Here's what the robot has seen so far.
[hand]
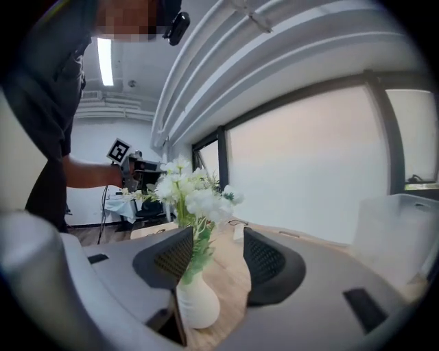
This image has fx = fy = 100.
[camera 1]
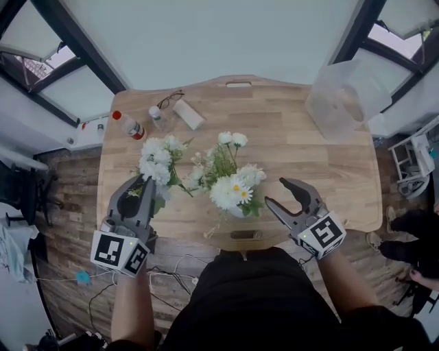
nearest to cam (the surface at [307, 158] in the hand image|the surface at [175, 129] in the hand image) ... surface at [307, 158] in the hand image
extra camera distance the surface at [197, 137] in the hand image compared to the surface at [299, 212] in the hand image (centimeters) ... 89.3
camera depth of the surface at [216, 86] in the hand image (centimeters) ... 80.0
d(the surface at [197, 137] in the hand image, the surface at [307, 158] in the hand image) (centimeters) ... 148.1
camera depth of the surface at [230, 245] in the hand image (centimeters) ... 45.8
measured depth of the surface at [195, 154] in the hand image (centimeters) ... 194.4
